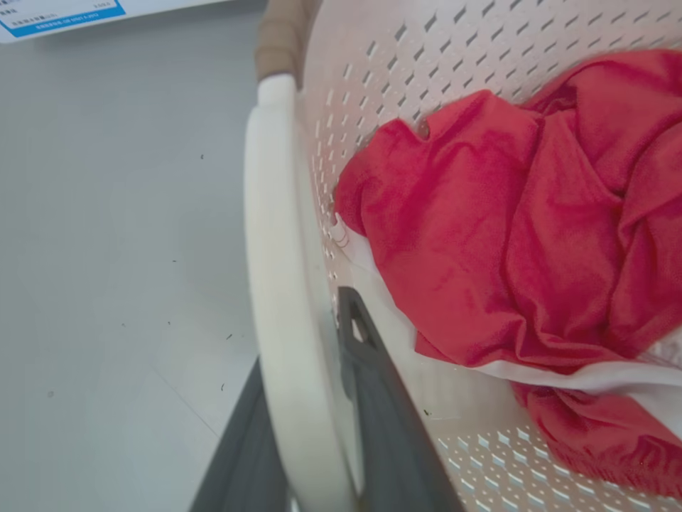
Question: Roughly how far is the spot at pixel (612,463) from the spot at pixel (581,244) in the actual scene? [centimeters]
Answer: They're about 9.4 centimetres apart.

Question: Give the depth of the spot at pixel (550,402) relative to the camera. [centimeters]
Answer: The depth is 16.6 centimetres.

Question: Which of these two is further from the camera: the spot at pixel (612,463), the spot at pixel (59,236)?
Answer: Looks like the spot at pixel (59,236).

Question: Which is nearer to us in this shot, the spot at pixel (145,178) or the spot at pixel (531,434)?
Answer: The closer one is the spot at pixel (531,434).

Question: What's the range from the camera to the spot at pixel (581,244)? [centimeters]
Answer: It's 16.8 centimetres away.

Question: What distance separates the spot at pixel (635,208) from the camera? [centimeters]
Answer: 15.4 centimetres, roughly.

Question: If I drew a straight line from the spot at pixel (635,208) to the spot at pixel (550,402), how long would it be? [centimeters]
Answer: Around 9.7 centimetres.

